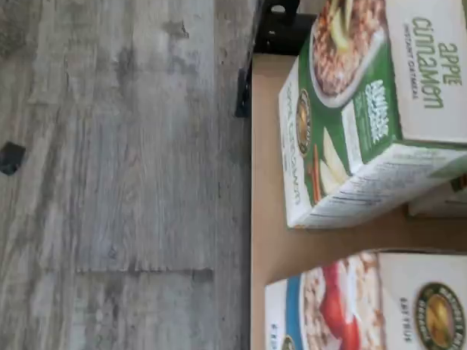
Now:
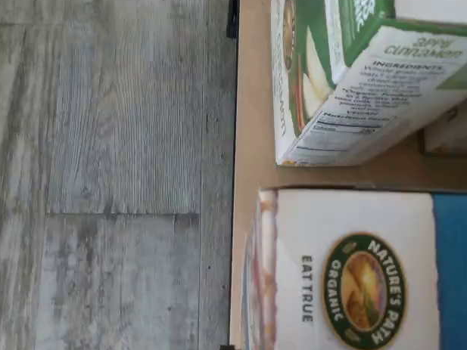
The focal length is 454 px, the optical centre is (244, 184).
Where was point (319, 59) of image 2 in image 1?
[336, 153]
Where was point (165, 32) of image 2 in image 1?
[181, 113]
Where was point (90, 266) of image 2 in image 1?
[116, 320]
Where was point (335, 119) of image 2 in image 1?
[347, 195]
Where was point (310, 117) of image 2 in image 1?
[327, 193]
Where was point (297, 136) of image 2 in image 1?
[313, 206]
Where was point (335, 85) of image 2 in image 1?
[352, 174]
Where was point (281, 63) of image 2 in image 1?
[295, 146]
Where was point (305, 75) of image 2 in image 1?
[322, 161]
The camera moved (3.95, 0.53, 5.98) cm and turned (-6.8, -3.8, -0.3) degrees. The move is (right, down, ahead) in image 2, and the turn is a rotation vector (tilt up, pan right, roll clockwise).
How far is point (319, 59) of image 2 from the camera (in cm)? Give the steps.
Same point in image 1: (336, 153)
Lens distortion: small
Corrected for the turn = (336, 153) rotated by (6.8, 3.8, 0.3) degrees = (370, 98)
Shift in x = 370 - 319 = 51 px
Pixels from centre = 370 - 244 = 126 px
Depth = (focal length × move right - pixels from centre × move ahead) / shift = (454 × 3.95 - 126 × 5.98) / 51 = (1793.3 - 753.48) / 51 = 1039.82 / 51 = 20.4 cm
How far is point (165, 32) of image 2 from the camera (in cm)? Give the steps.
Same point in image 1: (181, 113)
Lens distortion: small
Corrected for the turn = (181, 113) rotated by (6.8, 3.8, 0.3) degrees = (211, 57)
Shift in x = 211 - 165 = 46 px
Pixels from centre = 211 - 244 = -33 px
Depth = (focal length × move right - pixels from centre × move ahead) / shift = (454 × 3.95 - (-33) × 5.98) / 46 = (1793.3 - (-197.34)) / 46 = 1990.64 / 46 = 43.3 cm
